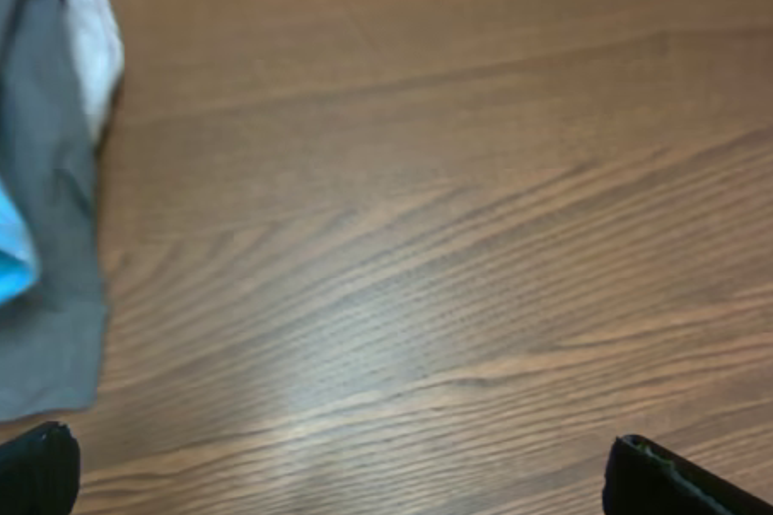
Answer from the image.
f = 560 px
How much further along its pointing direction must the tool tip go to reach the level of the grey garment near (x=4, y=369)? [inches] 5.4 inches
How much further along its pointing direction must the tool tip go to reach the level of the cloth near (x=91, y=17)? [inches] 12.4 inches
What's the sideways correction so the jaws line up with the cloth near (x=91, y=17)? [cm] left 16.3 centimetres
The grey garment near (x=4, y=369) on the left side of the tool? yes
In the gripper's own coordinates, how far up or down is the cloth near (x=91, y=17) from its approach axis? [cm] up 5.6 centimetres
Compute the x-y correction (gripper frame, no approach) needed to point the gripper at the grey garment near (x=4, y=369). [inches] left 6.3 inches, down 3.5 inches
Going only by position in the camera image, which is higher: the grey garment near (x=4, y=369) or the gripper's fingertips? the grey garment near (x=4, y=369)
